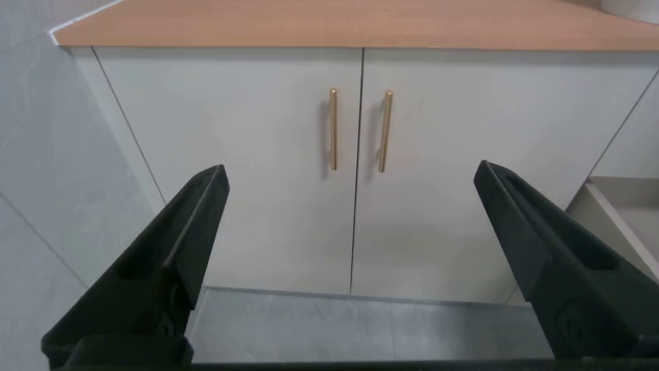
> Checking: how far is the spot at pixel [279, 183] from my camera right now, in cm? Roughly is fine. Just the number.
65
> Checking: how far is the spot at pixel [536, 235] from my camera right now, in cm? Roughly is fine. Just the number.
9
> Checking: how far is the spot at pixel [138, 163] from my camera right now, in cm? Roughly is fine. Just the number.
64
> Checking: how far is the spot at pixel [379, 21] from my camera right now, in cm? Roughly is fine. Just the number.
50
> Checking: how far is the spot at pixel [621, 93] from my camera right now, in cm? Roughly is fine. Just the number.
47
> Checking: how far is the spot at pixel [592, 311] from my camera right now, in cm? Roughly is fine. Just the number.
7
